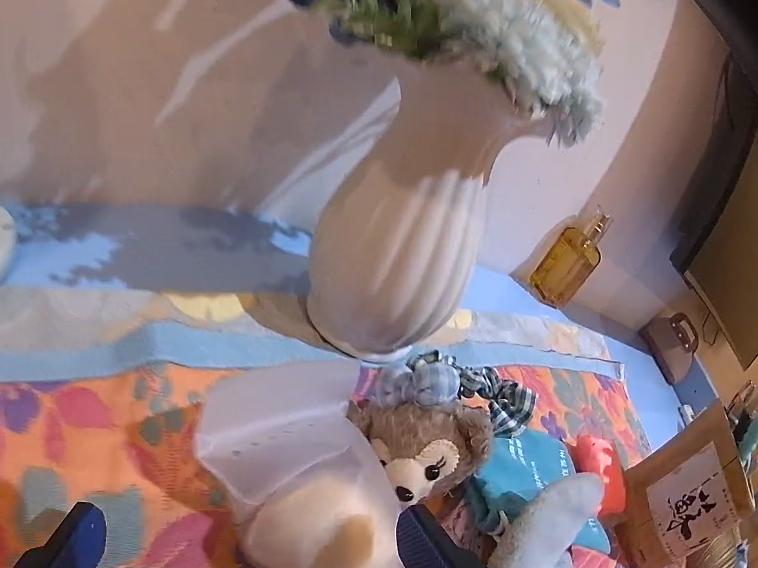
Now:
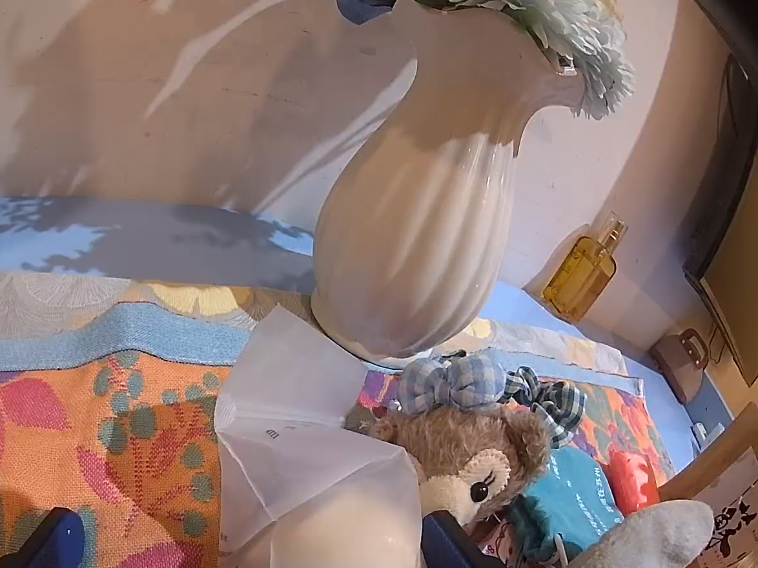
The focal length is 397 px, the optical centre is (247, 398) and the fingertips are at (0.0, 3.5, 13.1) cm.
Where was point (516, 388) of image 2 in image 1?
[477, 386]
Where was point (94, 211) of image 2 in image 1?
[109, 218]
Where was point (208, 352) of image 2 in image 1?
[222, 358]
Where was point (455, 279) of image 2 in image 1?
[428, 293]
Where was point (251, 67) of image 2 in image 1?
[250, 81]
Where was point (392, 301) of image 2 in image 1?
[375, 309]
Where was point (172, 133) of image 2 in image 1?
[177, 143]
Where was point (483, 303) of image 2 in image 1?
[456, 309]
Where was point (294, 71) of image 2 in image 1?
[291, 83]
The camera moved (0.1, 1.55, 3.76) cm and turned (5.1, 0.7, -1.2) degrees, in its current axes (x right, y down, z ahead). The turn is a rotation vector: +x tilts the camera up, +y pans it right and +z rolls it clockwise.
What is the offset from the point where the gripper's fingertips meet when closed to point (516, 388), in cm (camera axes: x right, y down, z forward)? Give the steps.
Same point in image 1: (477, 386)
Lens distortion: too large to triangulate
Depth by eye ≈ 13.8 cm
Right of the camera ≈ 11.2 cm
Down from the camera ≈ -0.4 cm
Offset = (right, down, depth) − fingertips = (11.2, -0.4, 13.8) − (0.0, 3.5, 13.1) = (11.2, -3.9, 0.7) cm
Would closing now pinch that exact spot? no
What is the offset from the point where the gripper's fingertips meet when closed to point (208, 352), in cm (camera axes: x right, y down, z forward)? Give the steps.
Same point in image 1: (222, 358)
Lens distortion: small
Without the rotation = (222, 358) rotated by (-5.1, -0.7, 1.2) degrees = (218, 393)
Disparity in y = 393 − 352 = 41 px
Pixels from centre = 393 − 398 = -5 px
Depth = (focal length × move down − pixels from centre × move ahead) / disparity = (397 × 1.55 − (-5) × 3.76) / 41 = (615.35 − (-18.8)) / 41 = 634.15 / 41 = 15.5 cm
Right of the camera = (x − centre x) × depth / focal length = (208 − 247) × 15.5 / 397 = -1.5 cm
Down from the camera = (y − centre y) × depth / focal length = (352 − 398) × 15.5 / 397 = -1.8 cm
Offset = (right, down, depth) − fingertips = (-1.5, -1.8, 15.5) − (0.0, 3.5, 13.1) = (-1.5, -5.3, 2.4) cm
Would closing now pinch that exact spot? no
